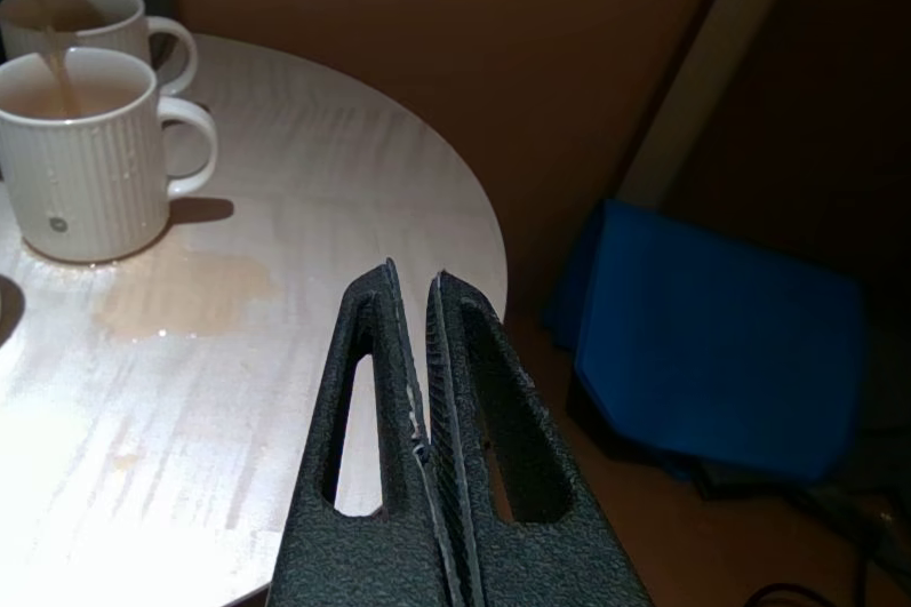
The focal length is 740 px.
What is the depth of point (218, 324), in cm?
40.0
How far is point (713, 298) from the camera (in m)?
0.721
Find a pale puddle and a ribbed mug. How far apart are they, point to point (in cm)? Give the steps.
Pale puddle: at (183, 294), depth ≈ 41.6 cm
Ribbed mug: at (87, 164), depth ≈ 38.6 cm
Difference in the image plane ≈ 8.1 cm
Depth difference = 41.6 - 38.6 = 3.0 cm
Straight-line distance = √(difference in the image plane² + depth difference²) = √(8.1² + 3.0²) = 8.6 cm
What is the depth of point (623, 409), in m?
0.679
